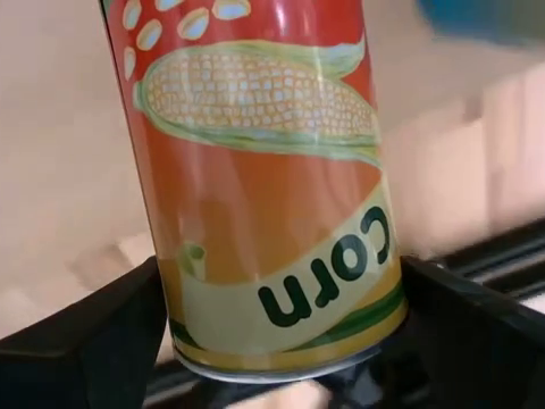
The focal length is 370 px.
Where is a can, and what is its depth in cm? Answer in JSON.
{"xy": [244, 73], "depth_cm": 7.2}
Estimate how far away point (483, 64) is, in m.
0.191
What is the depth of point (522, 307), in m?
0.073
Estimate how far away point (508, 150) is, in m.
0.272
